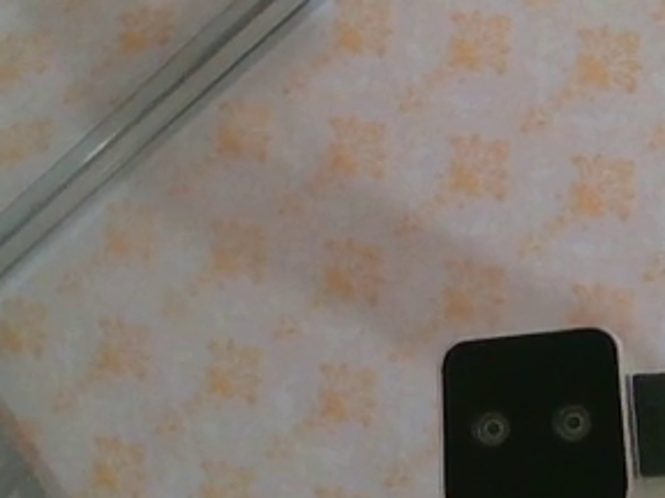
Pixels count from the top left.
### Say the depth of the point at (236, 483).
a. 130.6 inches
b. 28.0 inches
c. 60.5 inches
b

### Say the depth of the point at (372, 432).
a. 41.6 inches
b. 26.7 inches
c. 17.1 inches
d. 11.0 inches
b

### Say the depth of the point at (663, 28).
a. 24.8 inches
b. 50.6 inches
a

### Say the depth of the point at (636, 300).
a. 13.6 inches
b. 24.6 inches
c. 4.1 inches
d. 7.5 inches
b

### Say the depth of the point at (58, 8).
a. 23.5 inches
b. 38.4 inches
a

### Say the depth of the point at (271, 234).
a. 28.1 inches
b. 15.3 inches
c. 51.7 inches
a

